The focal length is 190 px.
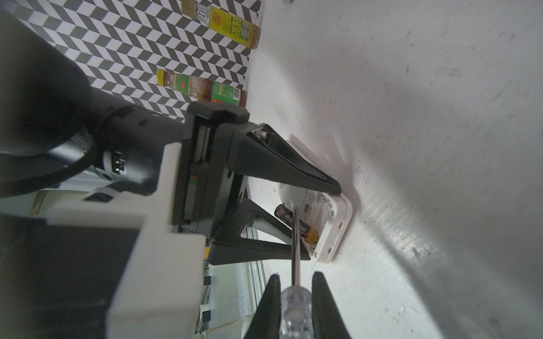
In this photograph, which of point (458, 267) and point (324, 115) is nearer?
point (458, 267)

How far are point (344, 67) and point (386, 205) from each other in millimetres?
113

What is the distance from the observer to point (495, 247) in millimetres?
71

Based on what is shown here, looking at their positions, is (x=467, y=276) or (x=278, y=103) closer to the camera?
(x=467, y=276)

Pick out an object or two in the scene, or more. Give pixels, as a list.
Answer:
- clear-handled thin metal screwdriver (295,304)

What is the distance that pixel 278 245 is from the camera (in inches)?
5.92

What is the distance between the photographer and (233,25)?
424mm

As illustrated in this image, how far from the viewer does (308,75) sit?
0.214 meters

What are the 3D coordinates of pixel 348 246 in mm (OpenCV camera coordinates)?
(42, 46, 137)

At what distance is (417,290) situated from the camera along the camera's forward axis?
9.4cm

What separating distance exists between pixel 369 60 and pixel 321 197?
4.00 inches

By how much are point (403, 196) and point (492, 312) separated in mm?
53

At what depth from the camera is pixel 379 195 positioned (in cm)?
11.8

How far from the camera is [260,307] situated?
71mm

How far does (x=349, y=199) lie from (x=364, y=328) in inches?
3.01

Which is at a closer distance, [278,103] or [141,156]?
[141,156]

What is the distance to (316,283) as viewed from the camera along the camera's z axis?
0.289ft

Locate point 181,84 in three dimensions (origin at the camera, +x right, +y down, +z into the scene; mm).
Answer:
(-262, -213, 452)
